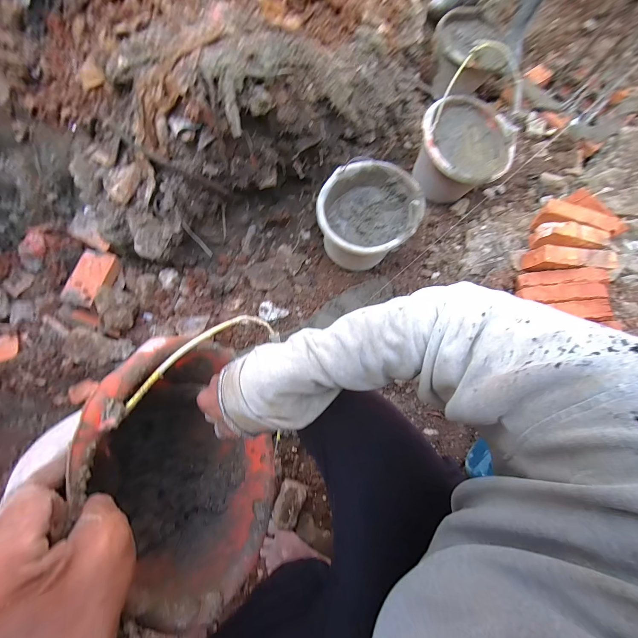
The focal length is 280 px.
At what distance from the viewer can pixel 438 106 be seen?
77.9 centimetres

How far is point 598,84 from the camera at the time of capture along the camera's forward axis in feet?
3.573

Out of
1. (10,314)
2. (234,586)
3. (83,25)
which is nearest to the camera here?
(234,586)

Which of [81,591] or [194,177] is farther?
[194,177]

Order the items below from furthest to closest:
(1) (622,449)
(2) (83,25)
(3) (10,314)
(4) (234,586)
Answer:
(3) (10,314) > (2) (83,25) > (4) (234,586) > (1) (622,449)

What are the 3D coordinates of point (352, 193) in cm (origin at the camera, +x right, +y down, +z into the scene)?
(9.4, -35.6, 80.3)

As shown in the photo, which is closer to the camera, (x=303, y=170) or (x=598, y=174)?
(x=303, y=170)

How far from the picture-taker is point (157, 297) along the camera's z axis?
31.36 inches

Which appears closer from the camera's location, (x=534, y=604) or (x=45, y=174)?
(x=534, y=604)

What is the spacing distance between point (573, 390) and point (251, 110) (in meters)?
0.701

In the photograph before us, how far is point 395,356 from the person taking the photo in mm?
279

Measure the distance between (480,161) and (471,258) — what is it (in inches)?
11.28

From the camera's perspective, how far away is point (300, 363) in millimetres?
278

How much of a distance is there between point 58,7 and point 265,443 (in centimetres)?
117.7

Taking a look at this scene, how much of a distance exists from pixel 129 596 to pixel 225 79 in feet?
2.493

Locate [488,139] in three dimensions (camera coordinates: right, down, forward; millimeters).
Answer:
(498, -527, 831)

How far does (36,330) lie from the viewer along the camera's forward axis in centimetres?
75.3

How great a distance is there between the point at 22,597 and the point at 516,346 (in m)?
0.332

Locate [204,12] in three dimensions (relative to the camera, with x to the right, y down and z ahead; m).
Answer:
(-0.262, -0.699, 0.645)

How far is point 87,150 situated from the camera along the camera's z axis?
750 mm

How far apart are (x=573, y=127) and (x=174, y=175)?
135.8 centimetres

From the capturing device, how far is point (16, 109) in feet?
2.540

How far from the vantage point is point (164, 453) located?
44.9 cm
